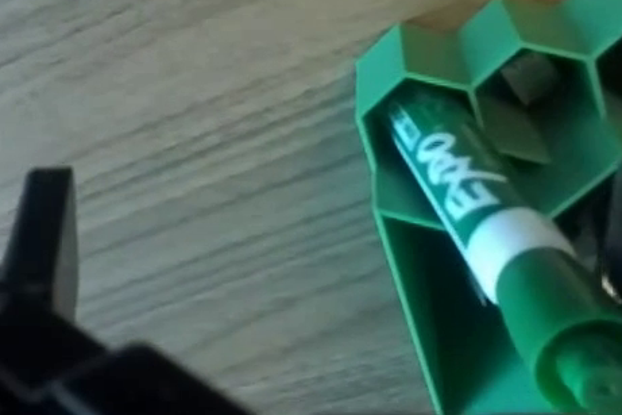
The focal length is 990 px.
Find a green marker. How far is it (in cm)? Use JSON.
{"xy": [580, 344], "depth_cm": 14.6}
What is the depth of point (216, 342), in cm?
30.6
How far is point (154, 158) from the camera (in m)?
0.289
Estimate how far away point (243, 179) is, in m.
0.285
